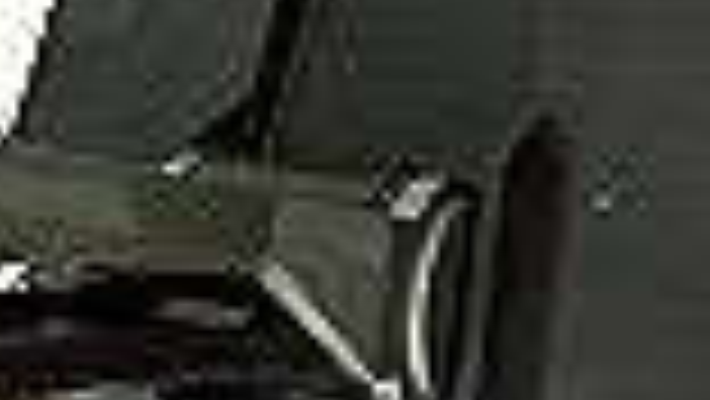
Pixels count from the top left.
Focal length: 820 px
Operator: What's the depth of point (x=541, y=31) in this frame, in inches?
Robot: 17.8
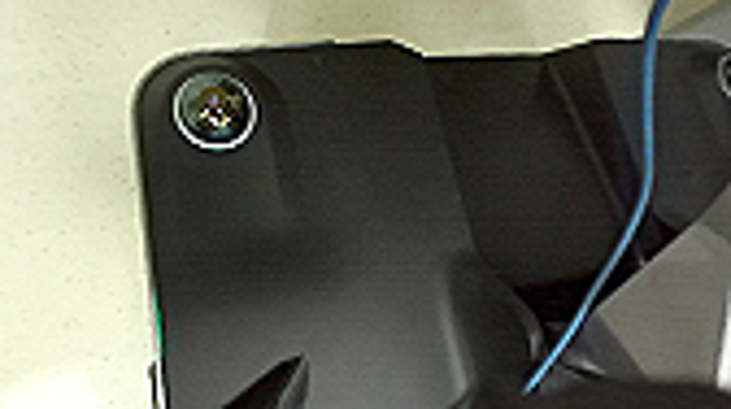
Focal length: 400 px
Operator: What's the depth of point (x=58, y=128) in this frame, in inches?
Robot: 19.3
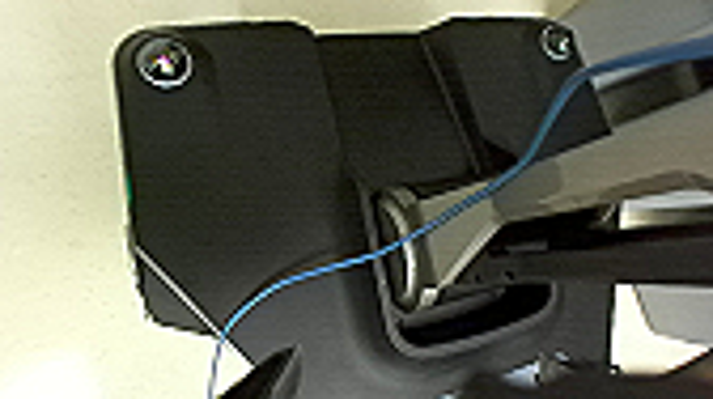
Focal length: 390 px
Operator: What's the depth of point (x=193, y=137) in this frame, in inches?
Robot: 15.8
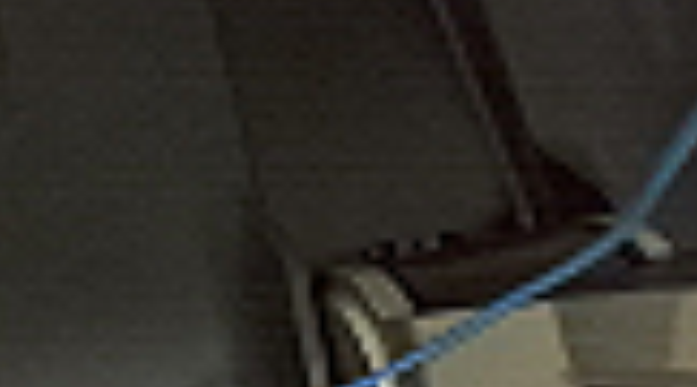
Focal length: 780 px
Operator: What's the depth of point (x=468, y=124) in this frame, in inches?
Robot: 21.1
